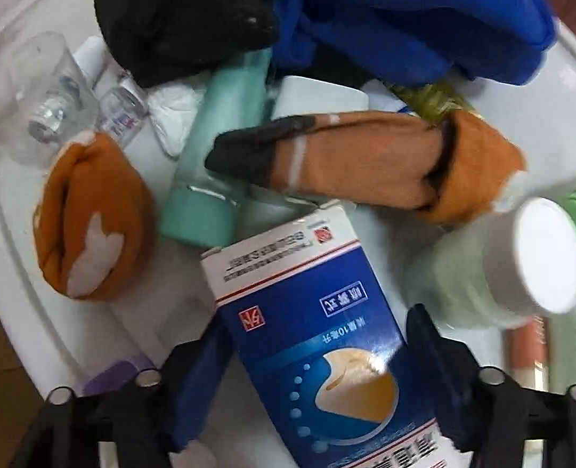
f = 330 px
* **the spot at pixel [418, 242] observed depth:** 5.6 inches.
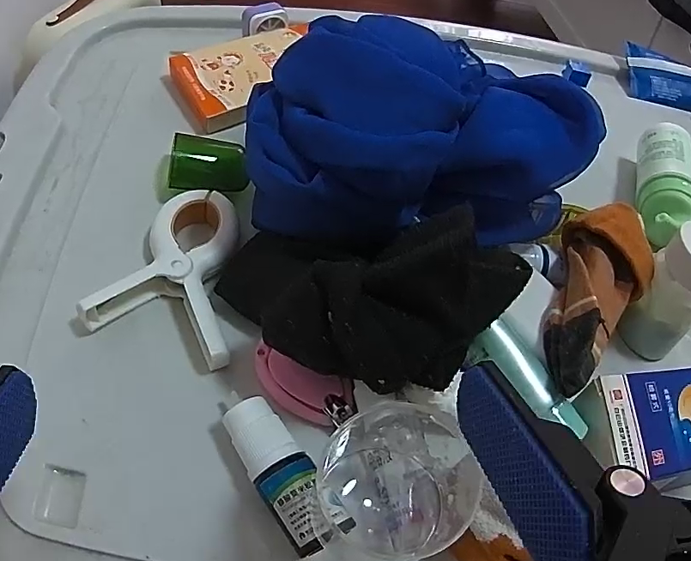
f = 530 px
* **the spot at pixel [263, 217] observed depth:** 9.7 inches.
